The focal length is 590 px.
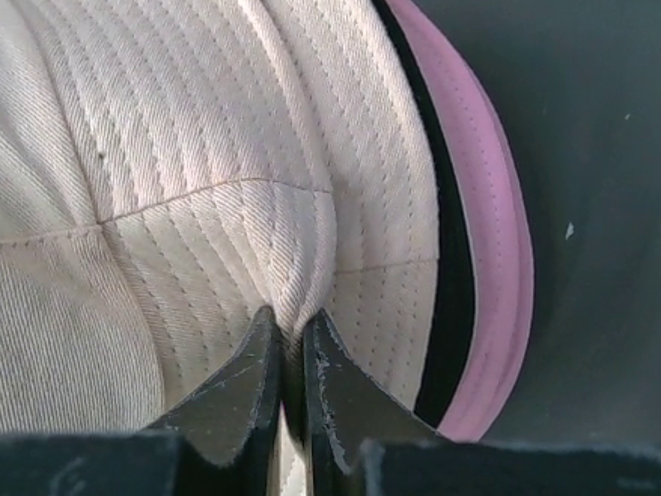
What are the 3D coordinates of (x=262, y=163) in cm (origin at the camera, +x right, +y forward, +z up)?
(-1.6, 13.5, 1.9)

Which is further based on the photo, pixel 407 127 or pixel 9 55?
pixel 407 127

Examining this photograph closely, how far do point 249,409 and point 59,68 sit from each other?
0.303 ft

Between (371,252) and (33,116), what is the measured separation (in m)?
0.085

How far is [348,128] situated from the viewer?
0.150 metres

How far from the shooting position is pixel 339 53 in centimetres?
15.2

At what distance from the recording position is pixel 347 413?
84 millimetres

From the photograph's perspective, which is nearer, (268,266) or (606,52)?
(268,266)

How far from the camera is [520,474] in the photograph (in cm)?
3.3

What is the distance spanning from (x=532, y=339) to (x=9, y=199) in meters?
0.203

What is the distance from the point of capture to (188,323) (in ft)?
0.432

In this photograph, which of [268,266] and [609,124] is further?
[609,124]

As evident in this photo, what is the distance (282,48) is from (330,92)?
0.053ft

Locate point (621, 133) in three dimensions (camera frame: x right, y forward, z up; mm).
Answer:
(119, 244, 47)

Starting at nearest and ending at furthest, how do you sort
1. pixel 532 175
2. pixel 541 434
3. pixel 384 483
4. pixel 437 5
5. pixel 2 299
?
1. pixel 384 483
2. pixel 2 299
3. pixel 541 434
4. pixel 532 175
5. pixel 437 5

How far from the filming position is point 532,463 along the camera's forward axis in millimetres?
34

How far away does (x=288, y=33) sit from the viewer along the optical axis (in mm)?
151

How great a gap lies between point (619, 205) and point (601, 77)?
6.0 centimetres

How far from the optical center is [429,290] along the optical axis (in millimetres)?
157

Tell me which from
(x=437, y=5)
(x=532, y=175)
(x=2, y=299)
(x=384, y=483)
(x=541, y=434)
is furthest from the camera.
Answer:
(x=437, y=5)

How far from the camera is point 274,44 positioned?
146mm

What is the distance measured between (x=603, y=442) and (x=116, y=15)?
213mm

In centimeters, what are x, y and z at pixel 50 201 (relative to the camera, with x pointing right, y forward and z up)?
(-5.9, 12.2, 1.0)
